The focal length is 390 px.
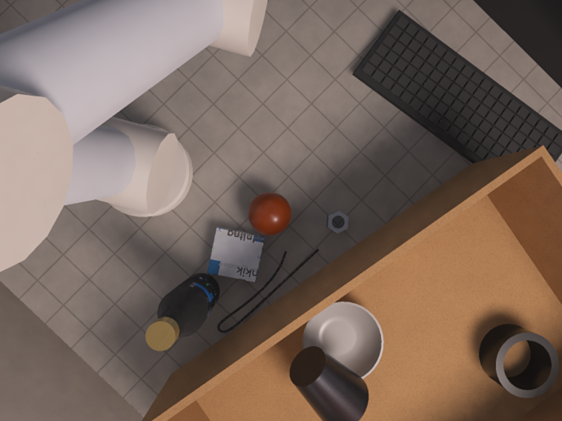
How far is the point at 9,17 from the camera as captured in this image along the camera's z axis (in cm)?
62.4

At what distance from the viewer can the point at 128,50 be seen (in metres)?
0.306

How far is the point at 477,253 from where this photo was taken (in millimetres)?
637

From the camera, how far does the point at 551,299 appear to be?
2.097 feet

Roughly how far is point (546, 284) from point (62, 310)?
78.9cm

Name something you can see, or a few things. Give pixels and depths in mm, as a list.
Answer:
- box (236, 254): 601 mm
- bottle (183, 310): 451 mm
- cup (329, 388): 501 mm

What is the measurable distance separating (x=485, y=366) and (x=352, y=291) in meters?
0.243

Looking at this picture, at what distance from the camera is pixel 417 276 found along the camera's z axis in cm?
63.4

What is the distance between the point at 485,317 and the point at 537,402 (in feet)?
0.546

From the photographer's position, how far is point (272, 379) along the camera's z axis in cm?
62.5

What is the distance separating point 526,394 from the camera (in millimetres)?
587

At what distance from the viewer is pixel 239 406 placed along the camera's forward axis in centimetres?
62.3

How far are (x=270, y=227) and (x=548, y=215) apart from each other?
38.8 centimetres

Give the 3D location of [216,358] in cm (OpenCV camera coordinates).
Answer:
(-8.9, 20.2, 53.1)

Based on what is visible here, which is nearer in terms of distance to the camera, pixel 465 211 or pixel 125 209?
pixel 125 209

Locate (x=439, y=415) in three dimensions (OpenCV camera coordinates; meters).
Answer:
(0.259, 0.335, 0.631)
